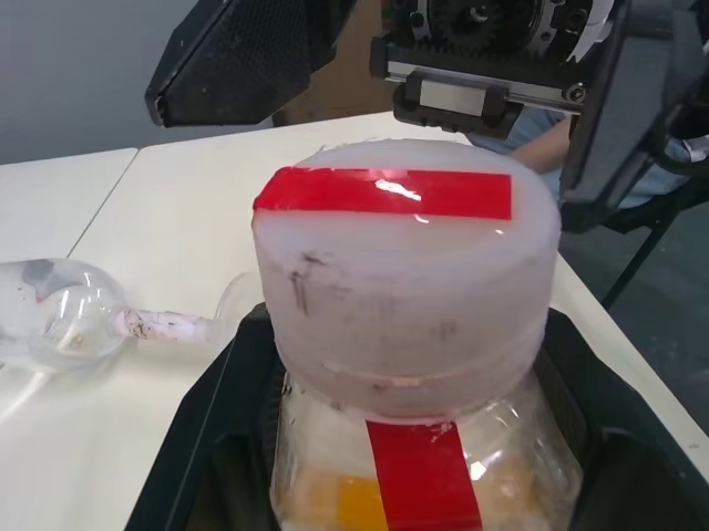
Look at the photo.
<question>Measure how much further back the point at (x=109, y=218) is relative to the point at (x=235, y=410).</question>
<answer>34.4 cm.</answer>
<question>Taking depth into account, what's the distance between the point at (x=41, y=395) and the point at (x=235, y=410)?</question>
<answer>24.9 cm.</answer>
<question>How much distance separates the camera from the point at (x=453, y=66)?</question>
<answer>12.1 cm.</answer>
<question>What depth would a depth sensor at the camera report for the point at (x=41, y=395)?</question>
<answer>24.5 cm.</answer>
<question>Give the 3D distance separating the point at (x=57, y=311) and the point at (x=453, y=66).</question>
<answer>23.6 cm.</answer>
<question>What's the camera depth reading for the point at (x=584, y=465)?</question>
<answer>6.0 cm.</answer>
